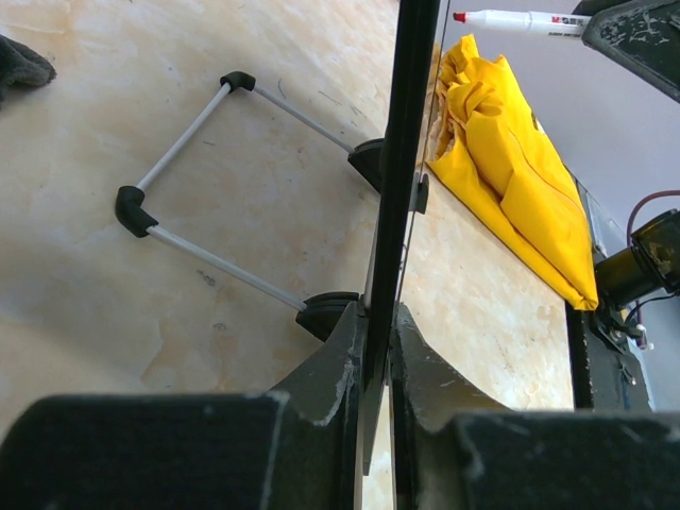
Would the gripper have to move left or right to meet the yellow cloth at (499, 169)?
Right
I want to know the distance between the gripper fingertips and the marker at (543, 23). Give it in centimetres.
15.0 centimeters
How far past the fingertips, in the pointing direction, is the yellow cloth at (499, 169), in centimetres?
26.6 centimeters
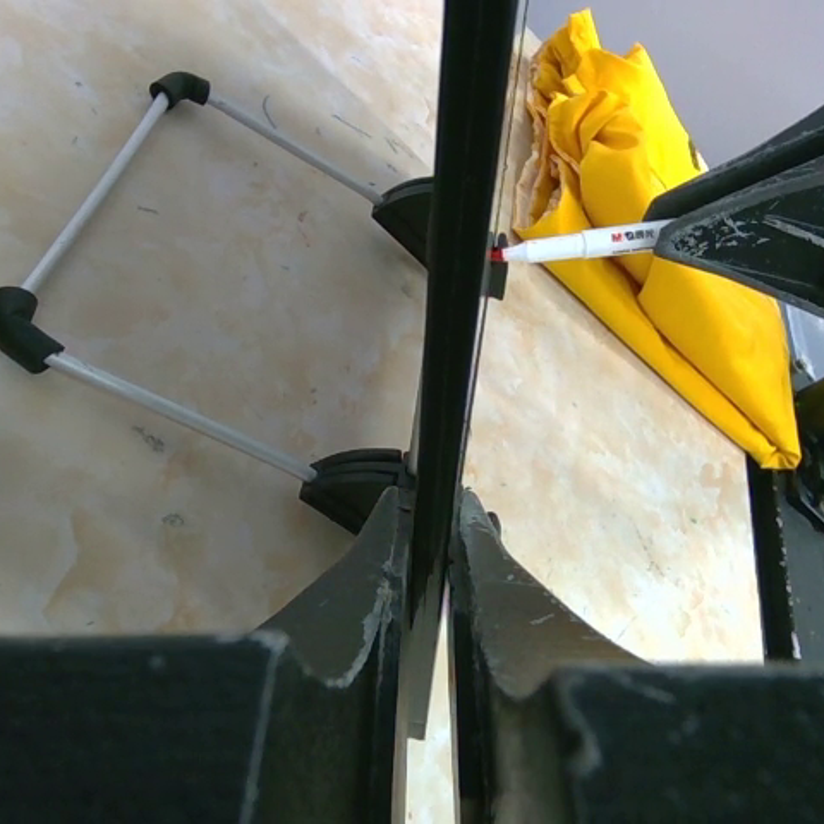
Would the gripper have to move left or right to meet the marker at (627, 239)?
Right
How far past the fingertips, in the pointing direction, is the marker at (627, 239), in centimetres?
13.4 centimeters
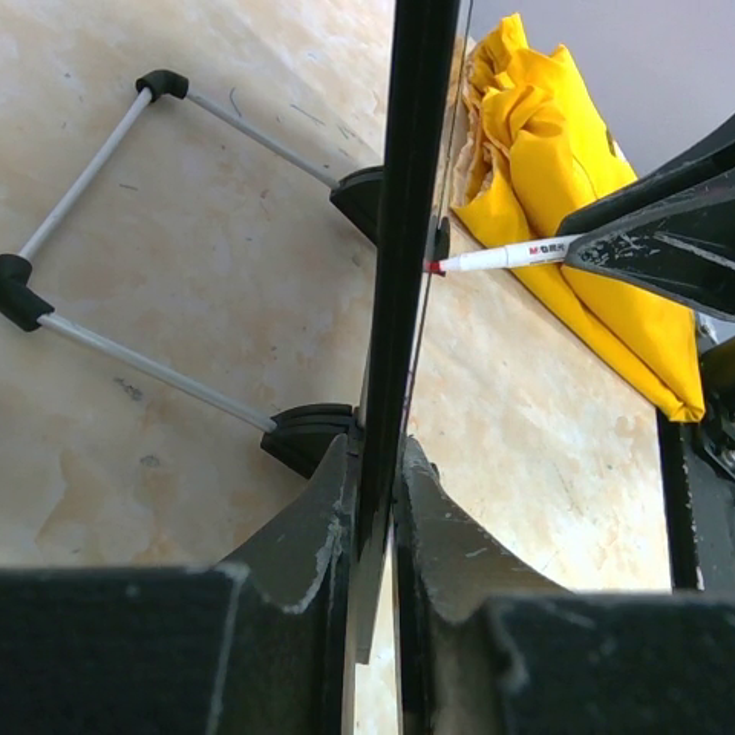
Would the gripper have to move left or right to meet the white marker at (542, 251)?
Right
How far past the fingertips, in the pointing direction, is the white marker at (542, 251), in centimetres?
14.1 centimeters
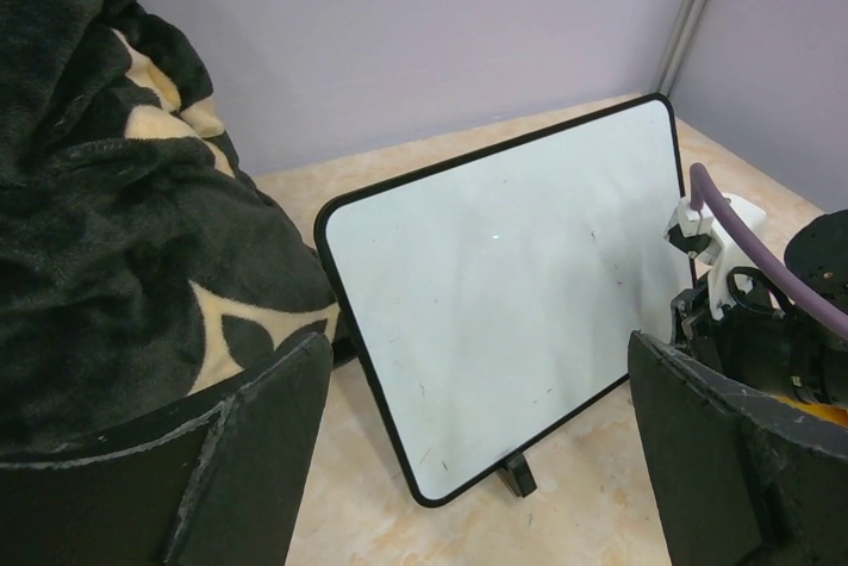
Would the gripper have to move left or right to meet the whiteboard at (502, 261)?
Right
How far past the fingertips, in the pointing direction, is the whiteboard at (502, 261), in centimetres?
14.8 centimeters
